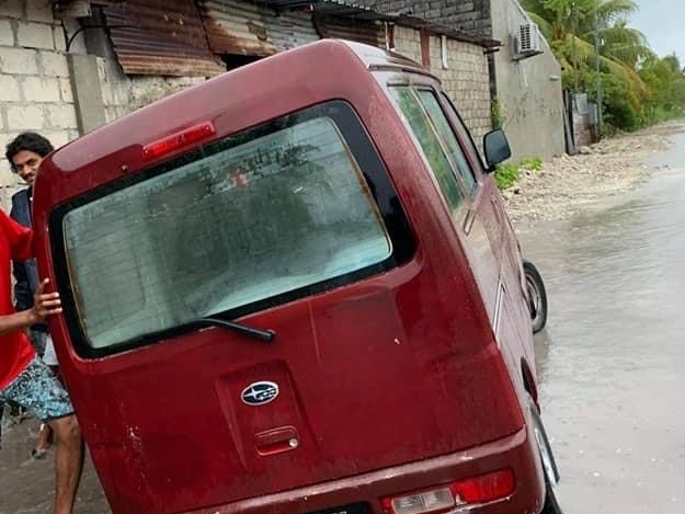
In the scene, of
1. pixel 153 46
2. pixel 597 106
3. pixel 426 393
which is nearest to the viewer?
pixel 426 393

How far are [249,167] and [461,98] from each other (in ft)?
53.8

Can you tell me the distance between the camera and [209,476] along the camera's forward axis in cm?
290

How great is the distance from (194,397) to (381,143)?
103 cm

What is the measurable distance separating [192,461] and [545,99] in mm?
24906

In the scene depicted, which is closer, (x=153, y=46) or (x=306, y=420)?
(x=306, y=420)

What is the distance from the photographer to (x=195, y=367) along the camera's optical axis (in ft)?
9.22

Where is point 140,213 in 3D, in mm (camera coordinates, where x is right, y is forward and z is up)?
(-683, 2884, 149)

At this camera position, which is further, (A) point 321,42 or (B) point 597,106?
(B) point 597,106

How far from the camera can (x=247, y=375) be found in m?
2.78

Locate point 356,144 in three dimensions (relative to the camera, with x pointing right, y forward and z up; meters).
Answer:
(0.04, 2.72, 0.35)

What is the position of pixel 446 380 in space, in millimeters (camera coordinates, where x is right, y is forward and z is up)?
(322, 2669, -385)

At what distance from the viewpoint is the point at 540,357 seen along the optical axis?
18.7 feet

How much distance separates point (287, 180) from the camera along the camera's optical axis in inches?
110

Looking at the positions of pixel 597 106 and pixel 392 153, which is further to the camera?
pixel 597 106

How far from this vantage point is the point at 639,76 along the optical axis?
140ft

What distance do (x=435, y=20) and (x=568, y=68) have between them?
14.7 meters

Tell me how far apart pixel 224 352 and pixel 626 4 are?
127 feet

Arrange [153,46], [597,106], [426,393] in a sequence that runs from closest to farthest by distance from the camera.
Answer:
[426,393]
[153,46]
[597,106]

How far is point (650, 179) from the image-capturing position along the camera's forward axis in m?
17.8

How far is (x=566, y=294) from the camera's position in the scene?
300 inches

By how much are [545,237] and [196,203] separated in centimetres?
891

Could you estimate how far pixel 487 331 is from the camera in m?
2.65
